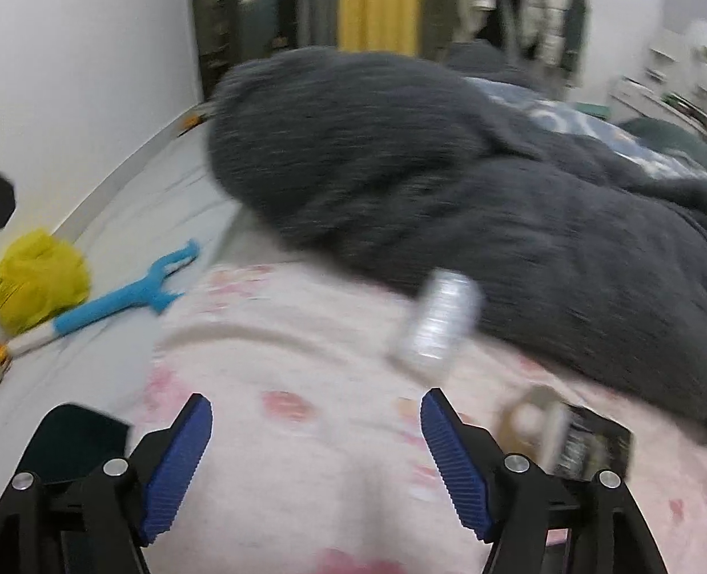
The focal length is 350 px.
Query: Is the point at x=587, y=170 or is the point at x=231, y=378 the farther one from the camera?
Result: The point at x=587, y=170
Query: Measure how far the point at x=387, y=4 and the point at x=399, y=16 are from each other. In centimeters, please. Round it.
Result: 9 centimetres
Query: Find the distance between the point at x=399, y=16 and the camera. In centimeters, please. Round it.
Result: 137 centimetres
